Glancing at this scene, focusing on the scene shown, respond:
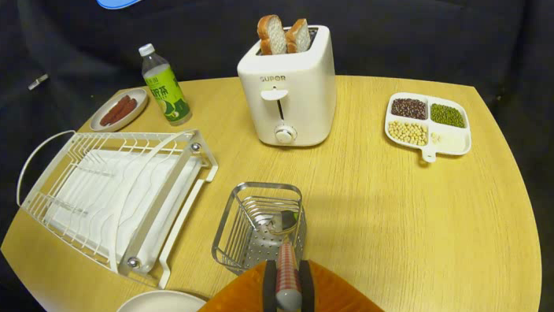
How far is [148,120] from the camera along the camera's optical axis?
586mm

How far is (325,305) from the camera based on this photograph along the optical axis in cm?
8.8

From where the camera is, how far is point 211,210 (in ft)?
1.172

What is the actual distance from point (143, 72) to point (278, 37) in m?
0.277

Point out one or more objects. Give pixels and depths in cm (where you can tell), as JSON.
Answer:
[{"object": "square wire-mesh metal basket", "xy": [257, 225]}, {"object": "spoon", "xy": [286, 270]}, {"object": "wooden desk", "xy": [411, 237], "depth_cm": 26.8}, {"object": "divided bean tray", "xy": [427, 124], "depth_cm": 37.6}, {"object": "white wire dish rack", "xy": [119, 198]}, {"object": "white toaster", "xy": [287, 92], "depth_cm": 33.4}]

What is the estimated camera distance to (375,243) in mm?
275

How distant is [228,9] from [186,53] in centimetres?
21.4

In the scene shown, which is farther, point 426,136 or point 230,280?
point 426,136

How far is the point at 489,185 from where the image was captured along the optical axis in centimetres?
28.4

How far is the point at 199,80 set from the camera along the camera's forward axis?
0.689 meters

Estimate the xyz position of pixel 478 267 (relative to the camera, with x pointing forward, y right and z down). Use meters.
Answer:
(0.209, 0.241, 0.154)

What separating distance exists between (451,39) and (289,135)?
57.1 centimetres

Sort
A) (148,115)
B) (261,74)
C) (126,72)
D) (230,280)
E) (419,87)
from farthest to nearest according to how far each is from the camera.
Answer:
(126,72) → (148,115) → (419,87) → (261,74) → (230,280)

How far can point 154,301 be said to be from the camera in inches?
9.68

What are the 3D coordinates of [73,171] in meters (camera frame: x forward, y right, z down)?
(0.481, -0.496, 0.038)

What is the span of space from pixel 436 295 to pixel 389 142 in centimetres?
27.5

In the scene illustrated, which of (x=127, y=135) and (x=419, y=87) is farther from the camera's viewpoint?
(x=419, y=87)

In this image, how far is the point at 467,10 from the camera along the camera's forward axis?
0.420 meters
